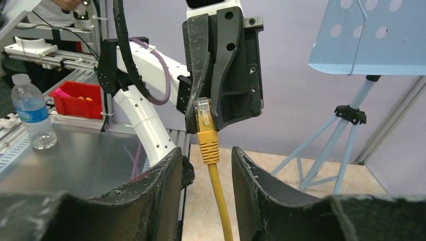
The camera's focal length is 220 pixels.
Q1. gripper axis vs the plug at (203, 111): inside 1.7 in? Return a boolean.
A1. True

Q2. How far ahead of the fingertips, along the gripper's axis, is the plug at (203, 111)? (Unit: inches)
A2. 0.7

